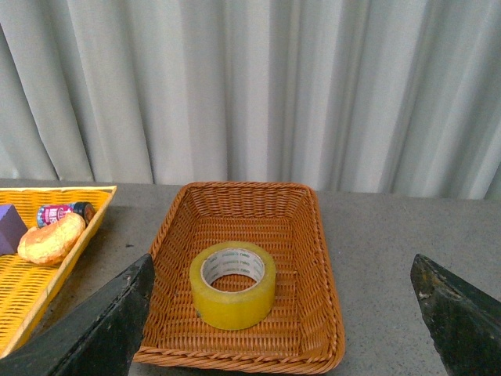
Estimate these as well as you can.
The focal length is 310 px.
The sideways correction needed to align the end effector with the tape is 2.6 cm left.
According to the wrist camera, the tape sits relative to the claw's center line at 22.3 cm down.
Along the tool axis, the tape sits beyond the tool tip by 16.7 cm.
